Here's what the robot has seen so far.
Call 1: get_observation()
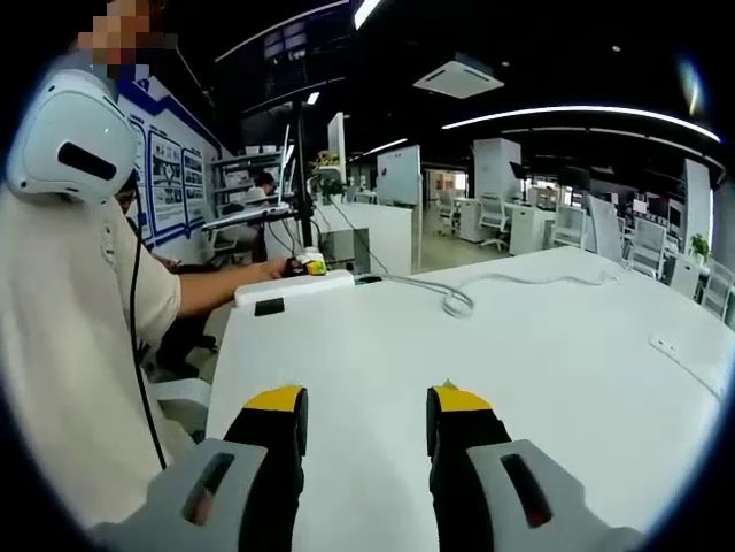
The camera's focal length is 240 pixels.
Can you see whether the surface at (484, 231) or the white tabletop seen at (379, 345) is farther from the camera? surface at (484, 231)
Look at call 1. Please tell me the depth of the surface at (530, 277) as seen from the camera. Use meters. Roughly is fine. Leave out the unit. 0.4
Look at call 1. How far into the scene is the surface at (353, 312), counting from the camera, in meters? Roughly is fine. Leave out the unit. 0.4
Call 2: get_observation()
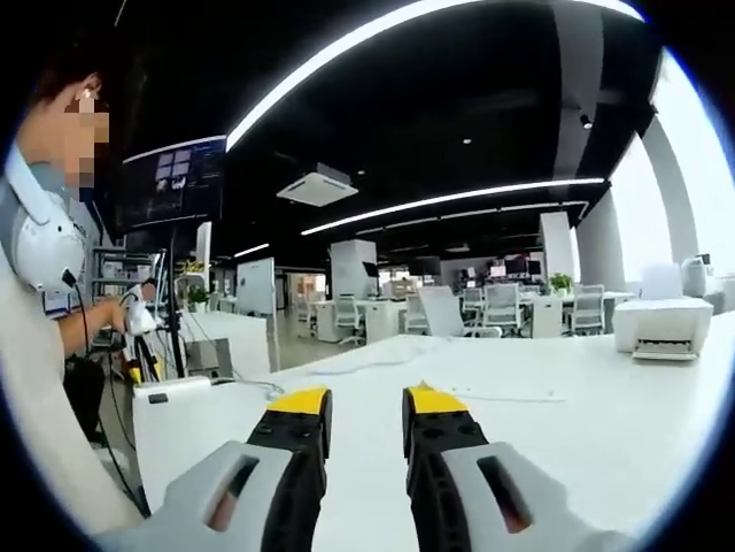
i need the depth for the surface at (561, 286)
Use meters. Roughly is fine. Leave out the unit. 2.6
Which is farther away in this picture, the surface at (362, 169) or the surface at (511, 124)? surface at (362, 169)
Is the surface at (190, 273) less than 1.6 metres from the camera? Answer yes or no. no
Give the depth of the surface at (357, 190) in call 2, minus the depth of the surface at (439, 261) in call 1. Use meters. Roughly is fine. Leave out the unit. 0.5
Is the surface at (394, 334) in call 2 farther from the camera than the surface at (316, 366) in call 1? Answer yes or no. yes
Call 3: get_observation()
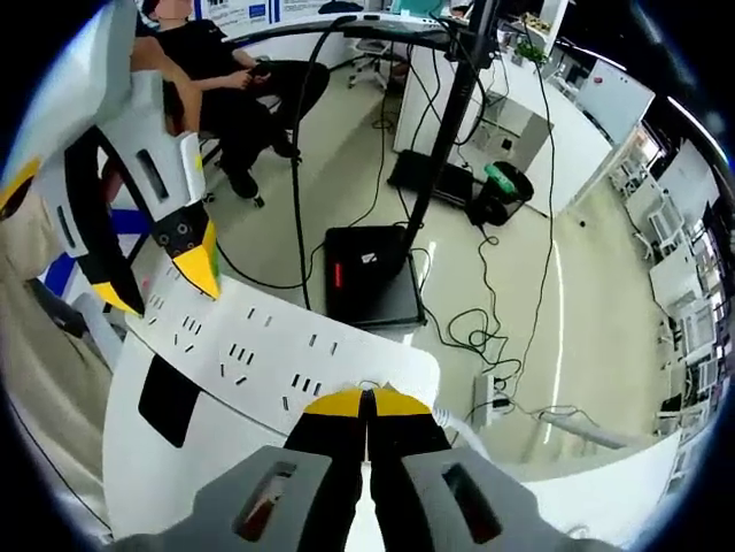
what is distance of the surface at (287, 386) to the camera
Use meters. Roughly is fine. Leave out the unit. 0.1
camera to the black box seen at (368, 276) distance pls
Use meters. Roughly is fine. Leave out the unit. 0.9
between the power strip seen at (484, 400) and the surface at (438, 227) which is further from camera surface at (438, 227)
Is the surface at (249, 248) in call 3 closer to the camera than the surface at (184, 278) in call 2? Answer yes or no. yes
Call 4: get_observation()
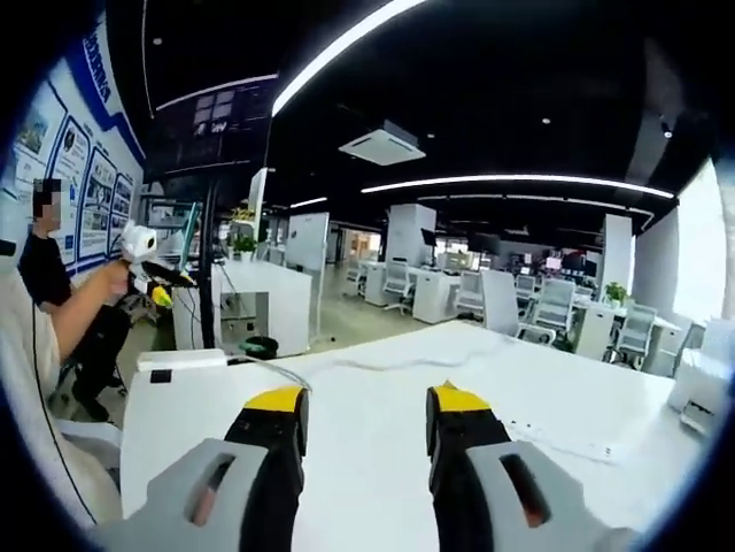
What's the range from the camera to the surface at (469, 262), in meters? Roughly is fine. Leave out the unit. 4.4
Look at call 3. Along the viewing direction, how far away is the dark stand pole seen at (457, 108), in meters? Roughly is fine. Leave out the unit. 0.3
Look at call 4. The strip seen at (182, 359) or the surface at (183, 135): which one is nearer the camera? strip seen at (182, 359)
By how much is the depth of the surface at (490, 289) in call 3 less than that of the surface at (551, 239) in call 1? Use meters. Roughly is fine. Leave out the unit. 1.6
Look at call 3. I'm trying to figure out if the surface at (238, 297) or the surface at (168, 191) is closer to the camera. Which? surface at (168, 191)
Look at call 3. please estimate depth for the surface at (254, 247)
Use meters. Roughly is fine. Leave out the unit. 1.0
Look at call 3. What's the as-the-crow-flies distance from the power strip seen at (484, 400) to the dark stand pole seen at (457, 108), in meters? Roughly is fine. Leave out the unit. 0.9
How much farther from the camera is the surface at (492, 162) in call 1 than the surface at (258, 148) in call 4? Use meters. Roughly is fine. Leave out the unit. 4.7
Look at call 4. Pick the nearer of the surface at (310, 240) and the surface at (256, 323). surface at (256, 323)
